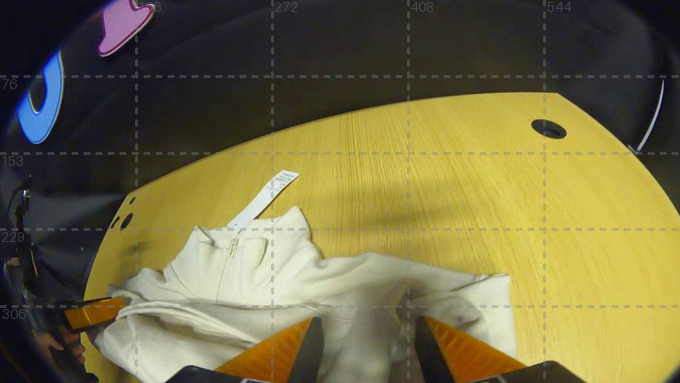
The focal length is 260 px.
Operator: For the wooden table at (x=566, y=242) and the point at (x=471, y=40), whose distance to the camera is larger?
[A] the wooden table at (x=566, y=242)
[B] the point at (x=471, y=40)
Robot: B
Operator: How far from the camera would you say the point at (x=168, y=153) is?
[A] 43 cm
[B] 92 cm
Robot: A
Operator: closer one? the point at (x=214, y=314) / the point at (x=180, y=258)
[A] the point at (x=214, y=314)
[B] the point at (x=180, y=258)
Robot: A
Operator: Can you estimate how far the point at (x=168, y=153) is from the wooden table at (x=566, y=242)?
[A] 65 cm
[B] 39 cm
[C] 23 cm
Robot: A
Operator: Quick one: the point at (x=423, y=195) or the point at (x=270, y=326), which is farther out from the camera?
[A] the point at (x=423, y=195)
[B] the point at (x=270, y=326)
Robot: A
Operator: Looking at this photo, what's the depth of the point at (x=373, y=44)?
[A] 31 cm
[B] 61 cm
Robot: A
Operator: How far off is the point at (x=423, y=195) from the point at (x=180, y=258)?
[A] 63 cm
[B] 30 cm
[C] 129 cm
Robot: B
